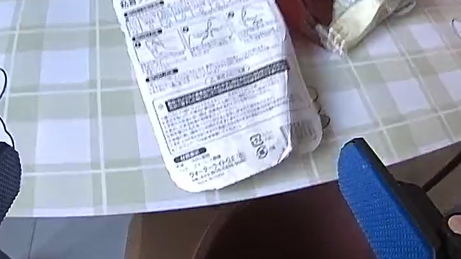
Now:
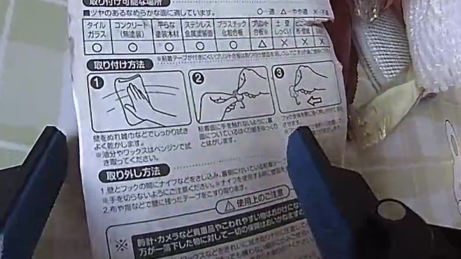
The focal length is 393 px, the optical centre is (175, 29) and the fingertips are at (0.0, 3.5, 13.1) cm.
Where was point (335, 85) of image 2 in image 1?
[270, 10]
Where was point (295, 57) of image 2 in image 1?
[239, 4]
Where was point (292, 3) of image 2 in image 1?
out of view
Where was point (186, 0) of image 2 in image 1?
out of view
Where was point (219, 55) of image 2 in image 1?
[194, 16]
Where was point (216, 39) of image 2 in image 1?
[191, 10]
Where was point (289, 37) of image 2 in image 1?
out of view
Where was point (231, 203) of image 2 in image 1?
[213, 78]
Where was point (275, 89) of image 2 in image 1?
[230, 22]
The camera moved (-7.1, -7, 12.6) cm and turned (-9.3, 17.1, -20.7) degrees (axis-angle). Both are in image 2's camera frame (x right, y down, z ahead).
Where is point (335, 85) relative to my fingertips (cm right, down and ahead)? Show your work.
Same point in image 1: (270, 10)
Lens distortion: significant, but it mostly cancels in the depth
Without the rotation = (270, 10) rotated by (9.3, -17.1, 20.7) degrees = (166, -39)
Shift in x = 166 - 335 = -169 px
Pixels from centre = 166 - 175 = -9 px
Depth = (focal length * move right - pixels from centre * move ahead) / shift = (393 * (-7.1) - (-9) * 12.6) / (-169) = (-2790.3 - (-113.4)) / (-169) = -2676.9 / (-169) = 15.8 cm
Right of the camera ~ 6.9 cm
Down from the camera ~ 2.4 cm
From the fingertips = (right, down, depth) - fingertips = (6.9, 2.4, 15.8) - (0.0, 3.5, 13.1) = (6.9, -1.1, 2.7) cm
If I closed now, would that point be between the fingertips? no
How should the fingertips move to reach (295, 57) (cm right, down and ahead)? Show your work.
Same point in image 1: (239, 4)
Lens distortion: small
Without the rotation = (239, 4) rotated by (9.3, -17.1, 20.7) degrees = (140, -56)
Shift in x = 140 - 295 = -155 px
Pixels from centre = 140 - 175 = -35 px
Depth = (focal length * move right - pixels from centre * move ahead) / shift = (393 * (-7.1) - (-35) * 12.6) / (-155) = (-2790.3 - (-441)) / (-155) = -2349.3 / (-155) = 15.2 cm
Right of the camera ~ 4.8 cm
Down from the camera ~ 1.1 cm
From the fingertips = (right, down, depth) - fingertips = (4.8, 1.1, 15.2) - (0.0, 3.5, 13.1) = (4.8, -2.4, 2.1) cm
If I closed now, would that point be between the fingertips? no
